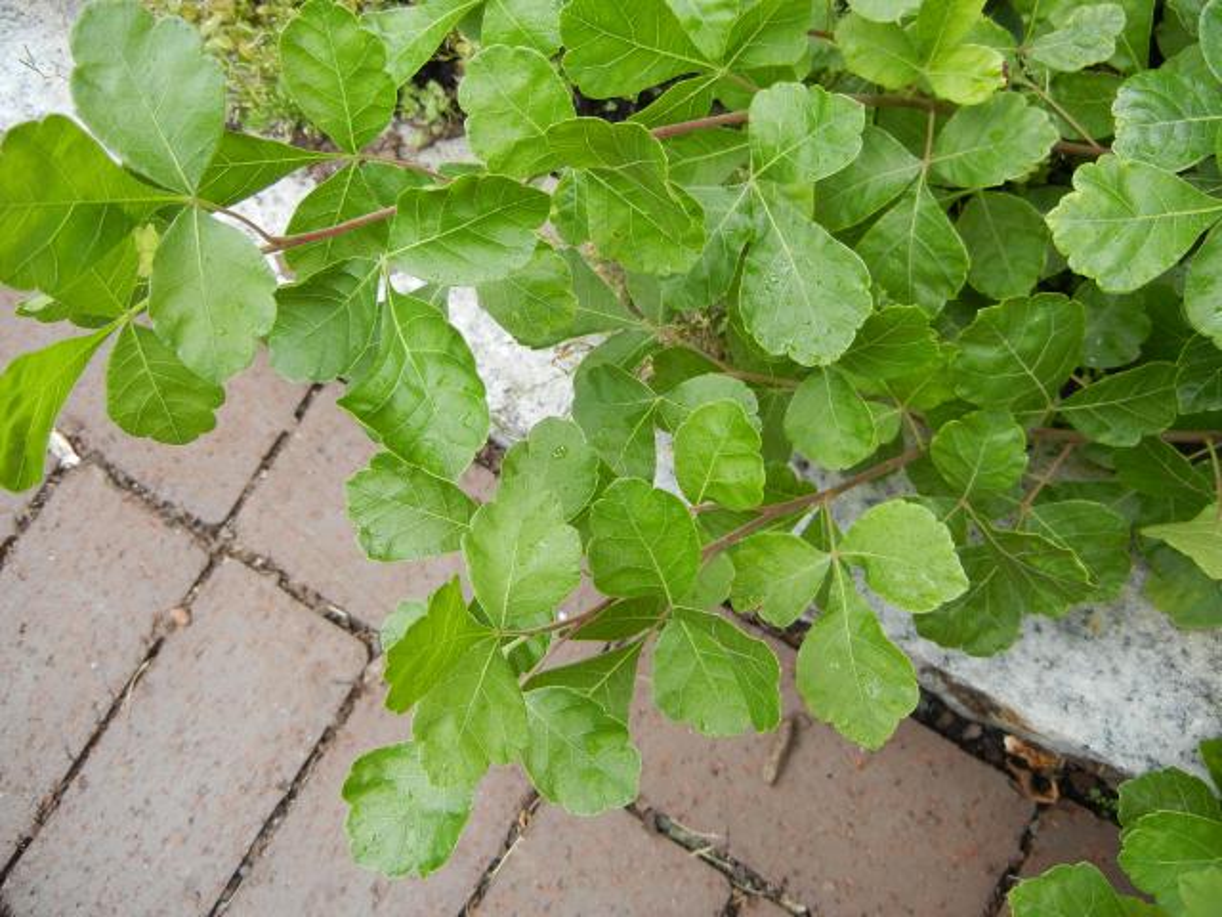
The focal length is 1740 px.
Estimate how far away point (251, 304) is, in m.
0.565
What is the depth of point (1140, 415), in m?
0.684
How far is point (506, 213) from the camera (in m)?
0.584
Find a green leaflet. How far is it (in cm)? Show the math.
Position in the image: (854, 669)
Edge pixels: (833, 568), (879, 747)
Size in pixels = √((879 - 833)² + (747 - 568)²) = 185 px
Physical size ≈ 6.7 cm
Depth = focal length · physical size / size in pixels = 1740 · 6.7 / 185 = 63.0 cm
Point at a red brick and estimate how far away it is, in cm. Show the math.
Position in the image: (323, 520)
Edge pixels: (281, 453), (398, 602)
Size in pixels = √((398 - 281)² + (602 - 453)²) = 189 px
Physical size ≈ 10.3 cm
Depth = focal length · physical size / size in pixels = 1740 · 10.3 / 189 = 94.8 cm
